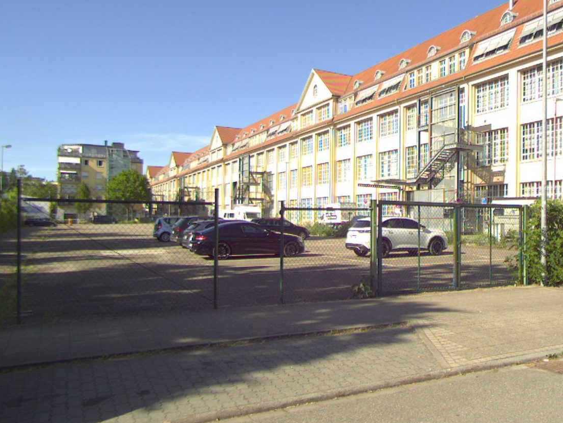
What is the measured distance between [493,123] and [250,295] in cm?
4373

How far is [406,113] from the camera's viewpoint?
6117 cm

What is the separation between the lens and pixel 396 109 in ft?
203

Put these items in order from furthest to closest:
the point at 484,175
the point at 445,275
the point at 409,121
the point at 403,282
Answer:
the point at 409,121 > the point at 484,175 > the point at 445,275 > the point at 403,282

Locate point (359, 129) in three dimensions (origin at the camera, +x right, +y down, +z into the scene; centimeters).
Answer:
(1116, -1116, 7106)

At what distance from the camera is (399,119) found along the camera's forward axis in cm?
6115

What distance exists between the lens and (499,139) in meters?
46.7

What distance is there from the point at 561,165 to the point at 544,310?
37.5 meters

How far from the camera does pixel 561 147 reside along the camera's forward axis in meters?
39.5

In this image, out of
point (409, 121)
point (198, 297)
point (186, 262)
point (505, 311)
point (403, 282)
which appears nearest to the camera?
point (505, 311)

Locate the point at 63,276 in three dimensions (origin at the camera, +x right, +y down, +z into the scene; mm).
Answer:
(-5823, 1689, 14718)

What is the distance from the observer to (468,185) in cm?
4992

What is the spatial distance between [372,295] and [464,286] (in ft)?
7.77

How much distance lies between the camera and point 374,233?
936cm

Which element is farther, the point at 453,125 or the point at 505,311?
the point at 453,125

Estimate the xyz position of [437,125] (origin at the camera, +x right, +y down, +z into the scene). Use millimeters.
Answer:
(15325, -8076, 47816)

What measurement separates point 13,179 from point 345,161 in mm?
69258

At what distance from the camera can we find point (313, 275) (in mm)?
13441

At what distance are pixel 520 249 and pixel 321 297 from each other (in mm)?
4776

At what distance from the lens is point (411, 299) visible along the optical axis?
860 cm

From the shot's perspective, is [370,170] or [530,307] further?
[370,170]

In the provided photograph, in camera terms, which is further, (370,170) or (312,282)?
(370,170)

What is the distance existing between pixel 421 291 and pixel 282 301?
8.81 feet
